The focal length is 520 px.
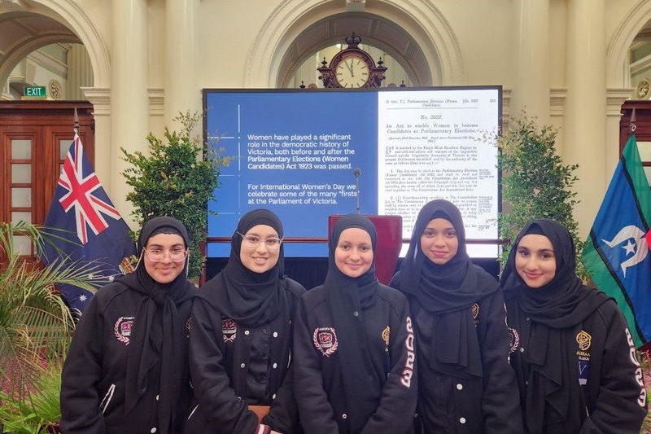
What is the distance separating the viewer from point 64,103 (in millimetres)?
5906

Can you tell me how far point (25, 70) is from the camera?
406 inches

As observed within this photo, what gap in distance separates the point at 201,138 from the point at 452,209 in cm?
394

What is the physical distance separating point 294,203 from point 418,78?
3.90 m

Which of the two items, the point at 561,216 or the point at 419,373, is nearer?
the point at 419,373

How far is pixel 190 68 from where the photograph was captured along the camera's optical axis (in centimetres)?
550

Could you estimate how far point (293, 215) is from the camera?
211 inches

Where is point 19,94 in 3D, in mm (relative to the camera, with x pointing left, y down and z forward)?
(6247, -2489, 10562)

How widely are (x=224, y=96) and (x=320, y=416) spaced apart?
4.18 metres

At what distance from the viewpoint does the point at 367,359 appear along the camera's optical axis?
192 centimetres

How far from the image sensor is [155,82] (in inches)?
222

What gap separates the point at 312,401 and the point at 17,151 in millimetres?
5581

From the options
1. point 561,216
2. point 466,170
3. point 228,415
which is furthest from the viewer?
point 466,170

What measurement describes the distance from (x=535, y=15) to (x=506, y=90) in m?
0.80

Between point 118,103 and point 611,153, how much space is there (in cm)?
527

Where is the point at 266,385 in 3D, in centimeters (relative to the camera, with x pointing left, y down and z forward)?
(23, 66, 202)

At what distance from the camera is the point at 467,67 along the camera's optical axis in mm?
5836

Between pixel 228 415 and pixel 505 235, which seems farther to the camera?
pixel 505 235

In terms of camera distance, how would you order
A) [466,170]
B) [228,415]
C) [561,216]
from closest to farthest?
[228,415], [561,216], [466,170]

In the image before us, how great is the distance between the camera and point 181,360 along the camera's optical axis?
6.59 ft

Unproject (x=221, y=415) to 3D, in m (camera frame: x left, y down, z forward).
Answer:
(0.38, 0.72, 1.88)

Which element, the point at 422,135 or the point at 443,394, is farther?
the point at 422,135

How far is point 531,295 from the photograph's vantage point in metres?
1.99
